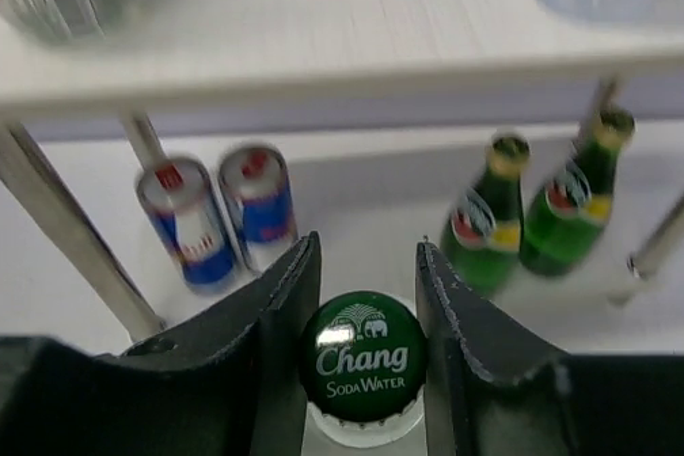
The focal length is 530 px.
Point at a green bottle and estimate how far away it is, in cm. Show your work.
Pixel: (570, 212)
Edge pixels: (555, 175), (609, 211)
Size in pixels = sqrt((609 - 555)**2 + (211 - 175)**2) = 65 px
True size ~ 5.1 cm
Distance from the camera = focal length * true size / size in pixels = 530 * 5.1 / 65 = 41.6 cm
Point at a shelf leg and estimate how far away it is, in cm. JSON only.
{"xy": [6, 148], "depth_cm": 26.0}
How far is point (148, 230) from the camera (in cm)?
52.0
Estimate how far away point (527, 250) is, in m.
0.485
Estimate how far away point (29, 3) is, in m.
0.225
